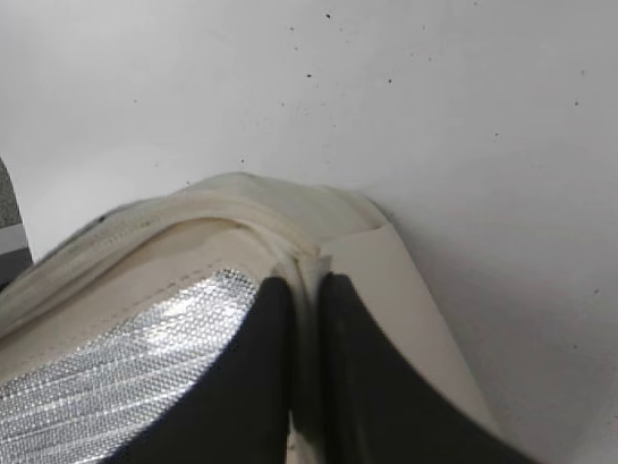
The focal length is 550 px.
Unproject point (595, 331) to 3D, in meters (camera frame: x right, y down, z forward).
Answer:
(0.109, 0.038, 0.214)

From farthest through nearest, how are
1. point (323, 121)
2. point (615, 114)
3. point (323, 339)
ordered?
point (323, 121), point (615, 114), point (323, 339)

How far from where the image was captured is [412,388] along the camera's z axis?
78mm

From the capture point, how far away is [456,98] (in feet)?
0.75

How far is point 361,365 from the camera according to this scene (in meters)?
0.08

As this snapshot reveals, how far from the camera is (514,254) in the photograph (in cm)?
22.3

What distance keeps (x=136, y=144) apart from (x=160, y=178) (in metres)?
0.02

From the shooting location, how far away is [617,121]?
0.678ft

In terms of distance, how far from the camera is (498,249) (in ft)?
0.74

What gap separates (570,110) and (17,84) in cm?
29.2

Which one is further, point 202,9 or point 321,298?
point 202,9

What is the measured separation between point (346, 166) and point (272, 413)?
0.18 metres

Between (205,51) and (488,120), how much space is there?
14.0 centimetres

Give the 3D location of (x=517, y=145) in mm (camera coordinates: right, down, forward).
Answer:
(83, -34, 220)

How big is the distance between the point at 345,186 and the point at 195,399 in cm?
18.1

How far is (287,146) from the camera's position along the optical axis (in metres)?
0.26

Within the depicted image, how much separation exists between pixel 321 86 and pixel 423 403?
19.8 cm

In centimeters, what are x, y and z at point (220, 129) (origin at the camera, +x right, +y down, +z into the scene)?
(-4.3, -5.0, 27.2)

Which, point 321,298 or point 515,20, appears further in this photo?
point 515,20

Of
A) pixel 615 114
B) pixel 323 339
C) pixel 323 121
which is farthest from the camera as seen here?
pixel 323 121

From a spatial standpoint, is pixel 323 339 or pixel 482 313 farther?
pixel 482 313

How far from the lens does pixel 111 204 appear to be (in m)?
0.30

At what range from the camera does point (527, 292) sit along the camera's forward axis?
222mm
